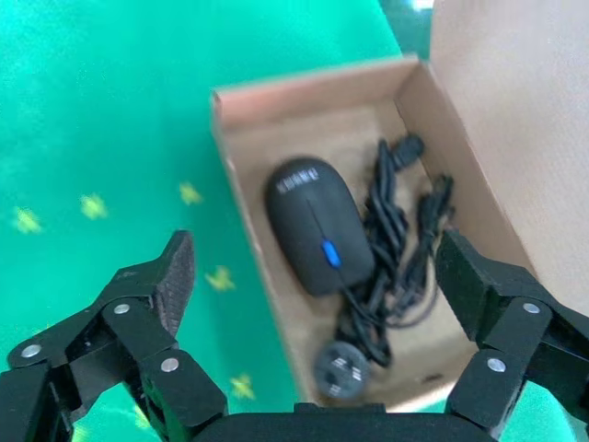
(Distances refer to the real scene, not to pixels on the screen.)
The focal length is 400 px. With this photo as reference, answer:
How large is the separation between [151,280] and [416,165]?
0.982 feet

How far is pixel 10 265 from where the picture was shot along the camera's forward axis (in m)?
0.258

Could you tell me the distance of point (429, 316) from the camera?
32.7cm

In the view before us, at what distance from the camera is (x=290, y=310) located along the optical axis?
0.301 metres

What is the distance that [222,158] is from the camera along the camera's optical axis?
31.8cm

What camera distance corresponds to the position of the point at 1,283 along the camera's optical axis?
0.833 feet

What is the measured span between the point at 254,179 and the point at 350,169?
0.086m

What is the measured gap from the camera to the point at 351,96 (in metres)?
0.354

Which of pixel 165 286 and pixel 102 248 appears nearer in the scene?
pixel 165 286

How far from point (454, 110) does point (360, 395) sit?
23.6cm

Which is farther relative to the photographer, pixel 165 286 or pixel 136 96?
pixel 136 96

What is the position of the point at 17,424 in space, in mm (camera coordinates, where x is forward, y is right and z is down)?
(69, -49, 36)

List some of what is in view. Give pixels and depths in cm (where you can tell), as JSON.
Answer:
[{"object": "cable", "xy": [398, 250]}, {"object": "mouse", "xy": [317, 226], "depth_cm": 29.7}]

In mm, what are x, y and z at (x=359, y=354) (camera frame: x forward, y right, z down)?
(288, 47, 97)

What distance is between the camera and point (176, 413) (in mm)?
70

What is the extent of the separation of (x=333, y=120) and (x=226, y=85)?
0.099 m

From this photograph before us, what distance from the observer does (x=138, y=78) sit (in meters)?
0.329

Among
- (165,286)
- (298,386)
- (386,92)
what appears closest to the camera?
(165,286)
